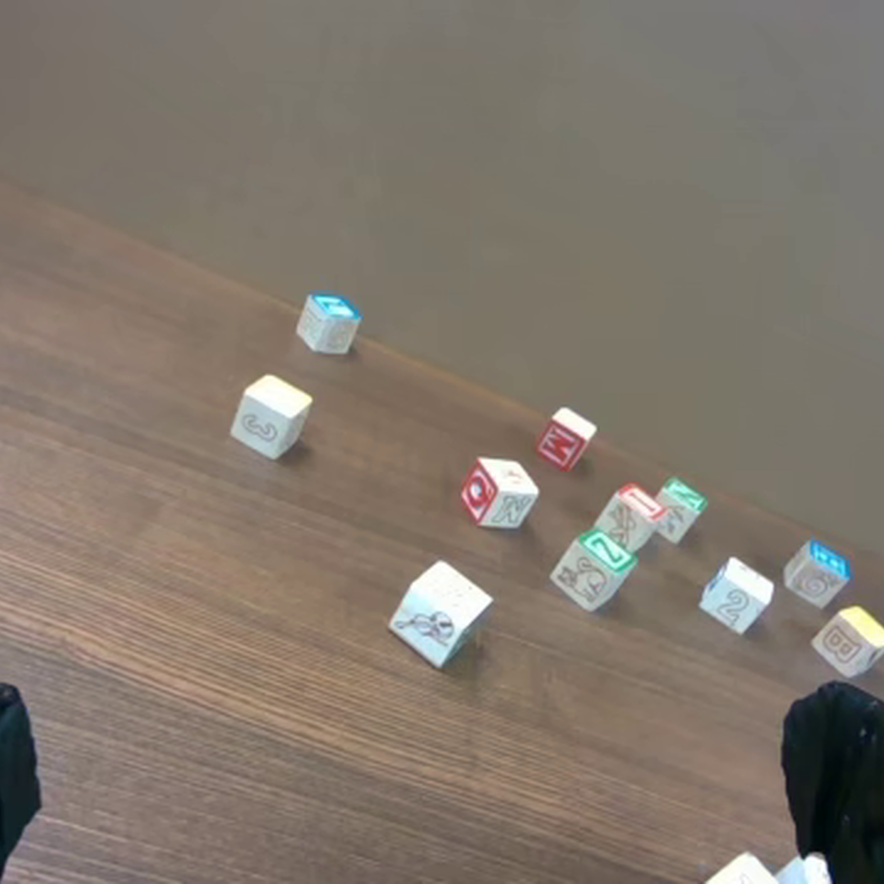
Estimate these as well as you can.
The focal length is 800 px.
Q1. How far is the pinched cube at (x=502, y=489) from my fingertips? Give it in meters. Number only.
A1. 0.358

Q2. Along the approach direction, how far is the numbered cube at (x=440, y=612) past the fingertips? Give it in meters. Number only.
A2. 0.206

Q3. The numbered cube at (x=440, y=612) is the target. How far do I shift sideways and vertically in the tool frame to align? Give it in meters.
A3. right by 0.007, down by 0.145

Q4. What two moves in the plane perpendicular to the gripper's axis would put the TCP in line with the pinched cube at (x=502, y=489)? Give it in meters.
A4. right by 0.043, down by 0.149

